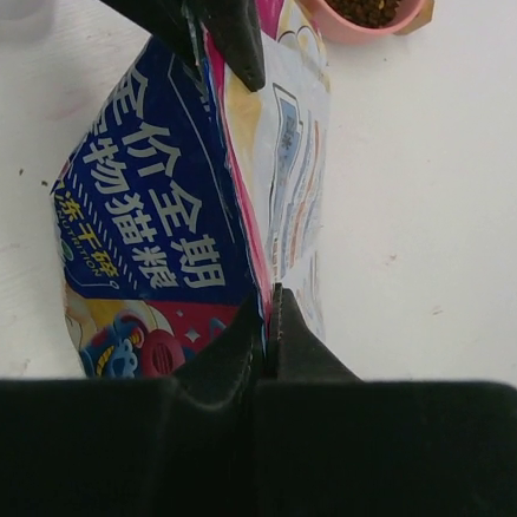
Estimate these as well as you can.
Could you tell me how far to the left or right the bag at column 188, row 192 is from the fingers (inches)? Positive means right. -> -1.2
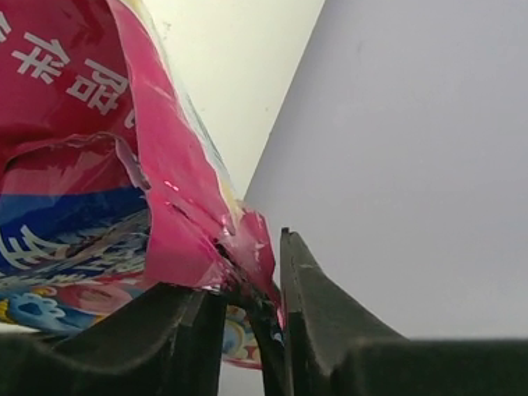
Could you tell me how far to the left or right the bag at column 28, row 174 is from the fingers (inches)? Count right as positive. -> -2.4
